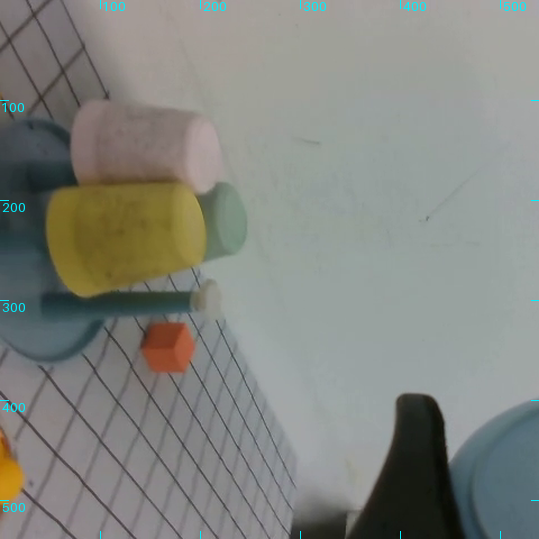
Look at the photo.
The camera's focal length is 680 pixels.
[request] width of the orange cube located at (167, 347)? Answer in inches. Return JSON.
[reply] {"value_in": 2}
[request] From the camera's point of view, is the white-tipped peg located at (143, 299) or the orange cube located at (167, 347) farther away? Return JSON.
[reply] {"value": "orange cube"}
